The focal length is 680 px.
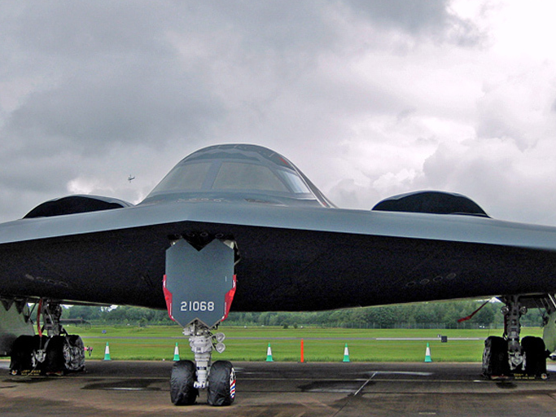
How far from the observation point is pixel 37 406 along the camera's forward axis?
9.54 m

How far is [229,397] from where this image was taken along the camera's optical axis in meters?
9.18

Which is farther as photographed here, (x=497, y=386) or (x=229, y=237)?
(x=497, y=386)

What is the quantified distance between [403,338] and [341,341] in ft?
26.5

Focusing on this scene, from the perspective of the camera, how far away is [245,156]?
12.3 m

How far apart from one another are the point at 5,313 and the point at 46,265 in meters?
6.17

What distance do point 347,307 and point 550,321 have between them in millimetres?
5557

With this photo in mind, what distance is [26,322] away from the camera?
691 inches

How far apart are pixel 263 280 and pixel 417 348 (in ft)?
67.6

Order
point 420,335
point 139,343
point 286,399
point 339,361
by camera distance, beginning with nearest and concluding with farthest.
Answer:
1. point 286,399
2. point 339,361
3. point 139,343
4. point 420,335

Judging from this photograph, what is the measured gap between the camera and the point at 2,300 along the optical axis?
1649 cm

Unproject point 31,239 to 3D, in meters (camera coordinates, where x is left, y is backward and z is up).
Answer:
(3.60, -9.93, -0.45)

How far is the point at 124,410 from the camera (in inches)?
357

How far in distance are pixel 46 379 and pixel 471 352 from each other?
1980 centimetres

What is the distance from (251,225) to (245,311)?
246 inches

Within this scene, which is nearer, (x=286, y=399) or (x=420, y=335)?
(x=286, y=399)

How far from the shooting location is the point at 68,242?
1013 centimetres

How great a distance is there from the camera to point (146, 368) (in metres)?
17.7

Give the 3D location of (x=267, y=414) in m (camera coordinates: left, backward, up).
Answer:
(0.13, -8.56, -2.61)

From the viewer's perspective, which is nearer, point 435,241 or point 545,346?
point 435,241

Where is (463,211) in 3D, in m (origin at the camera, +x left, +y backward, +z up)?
(-3.91, -14.49, -0.07)

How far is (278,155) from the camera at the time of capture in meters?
12.9

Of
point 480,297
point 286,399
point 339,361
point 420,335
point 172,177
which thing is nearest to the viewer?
point 286,399
